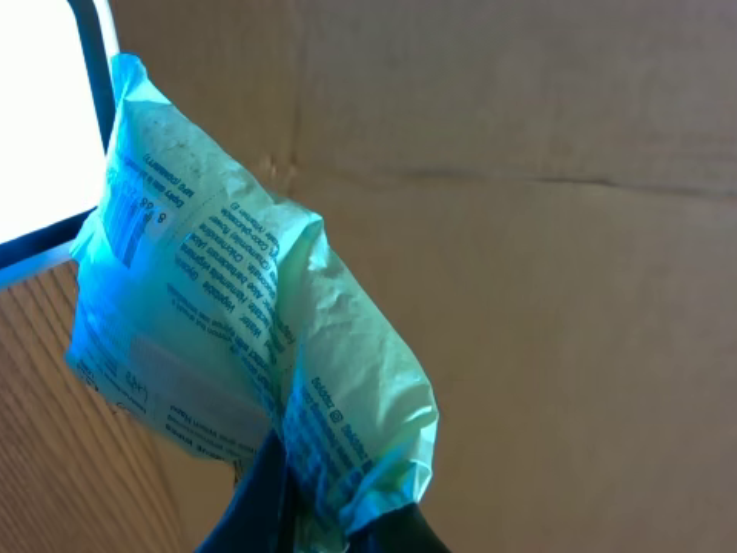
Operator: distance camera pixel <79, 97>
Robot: Seen from the camera, pixel <79, 97> lies at a depth of 13.4 cm.
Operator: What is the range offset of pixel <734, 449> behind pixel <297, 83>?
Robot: Pixel <734, 449> is farther from the camera than pixel <297, 83> by 7.9 cm.
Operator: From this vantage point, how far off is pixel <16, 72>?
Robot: From the lens, pixel <16, 72> is about 11.8 cm away.
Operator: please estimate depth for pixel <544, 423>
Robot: The estimated depth of pixel <544, 423> from the camera is 30.2 cm.
